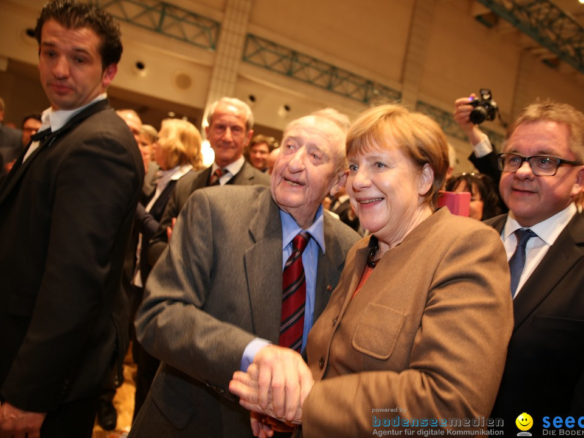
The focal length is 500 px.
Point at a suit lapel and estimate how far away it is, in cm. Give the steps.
Position in the image: (265, 267)
Edge pixels: (265, 190), (265, 337)
Size in pixels = 337 − 190 = 147 px
Physical size ≈ 28.0 cm
Depth = focal length × physical size ÷ size in pixels = 500 × 28.0 ÷ 147 = 95.2 cm
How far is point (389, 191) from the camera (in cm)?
85.3
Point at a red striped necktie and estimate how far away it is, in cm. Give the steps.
Position in the image: (294, 295)
Edge pixels: (290, 347), (300, 232)
Size in pixels = √((300 − 290)² + (347 − 232)²) = 115 px
Physical size ≈ 22.6 cm
Depth = focal length × physical size ÷ size in pixels = 500 × 22.6 ÷ 115 = 98.3 cm
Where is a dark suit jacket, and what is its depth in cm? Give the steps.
Position in the image: (187, 191)
Edge pixels: (148, 251), (247, 163)
Size in pixels = √((247 − 148)² + (251 − 163)²) = 132 px
Physical size ≈ 46.1 cm
Depth = focal length × physical size ÷ size in pixels = 500 × 46.1 ÷ 132 = 174.6 cm
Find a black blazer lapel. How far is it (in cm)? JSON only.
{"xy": [552, 269], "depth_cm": 98.6}
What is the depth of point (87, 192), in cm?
94.4
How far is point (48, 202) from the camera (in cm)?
97.1
